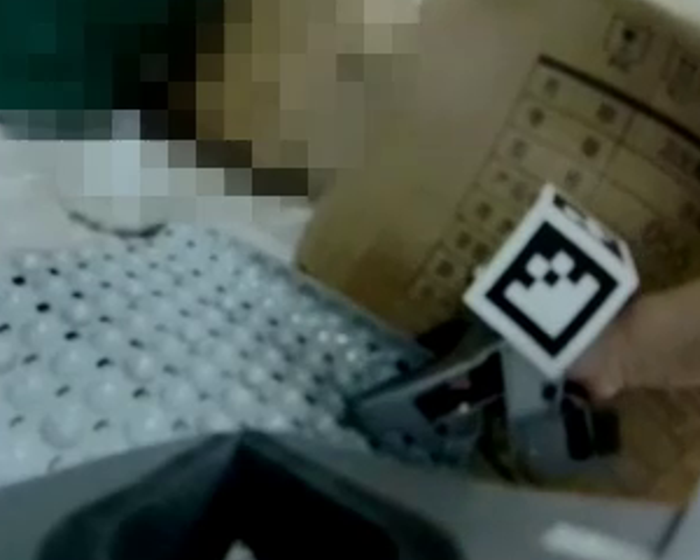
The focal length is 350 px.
Distance of pixel [178, 8] from the lens?
a) 82.3 cm
b) 41.6 cm
c) 21.0 cm
b
How far does pixel [215, 215] lie from the point of view of this shot?
a) 43.0 cm
b) 184.1 cm
c) 88.9 cm
a
Tell me the distance from the viewpoint to pixel [362, 418].
a) 4.0 cm
b) 7.4 cm
c) 13.5 cm
d) 24.7 cm
d
How far is pixel [150, 66] from where the picture was taken?
a) 244.5 cm
b) 44.3 cm
c) 78.3 cm
d) 138.4 cm
b
How far does the camera sit from pixel [491, 360]?
a) 36.7 cm
b) 21.5 cm
c) 62.6 cm
d) 106.7 cm
b
Tell me how far into the scene pixel [309, 234] sits, measured from the camera.
a) 38.7 cm
b) 72.5 cm
a
How far into the scene is pixel [276, 59], counting from the camera?
a) 25.2 cm
b) 53.5 cm
b
Determine the distance from pixel [362, 418] to pixel [276, 59].
a) 57.1 cm
b) 104.8 cm
c) 192.3 cm
a
